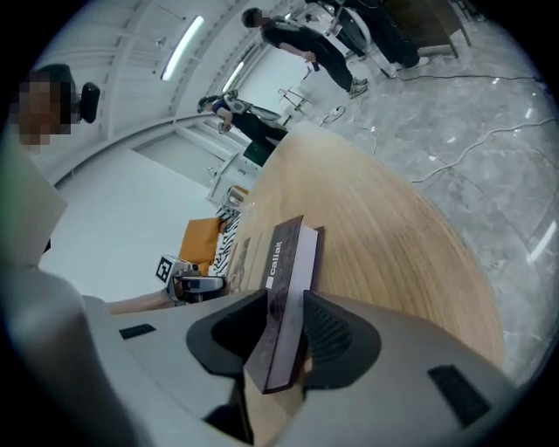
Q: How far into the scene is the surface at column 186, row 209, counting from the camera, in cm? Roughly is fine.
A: 150cm
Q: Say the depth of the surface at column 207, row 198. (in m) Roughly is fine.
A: 1.83m
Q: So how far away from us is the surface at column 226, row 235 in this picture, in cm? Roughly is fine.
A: 121cm
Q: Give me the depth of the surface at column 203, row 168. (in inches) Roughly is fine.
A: 99in
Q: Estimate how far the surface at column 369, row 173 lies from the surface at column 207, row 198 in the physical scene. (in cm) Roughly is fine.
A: 214cm
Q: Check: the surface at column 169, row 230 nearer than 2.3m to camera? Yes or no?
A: Yes
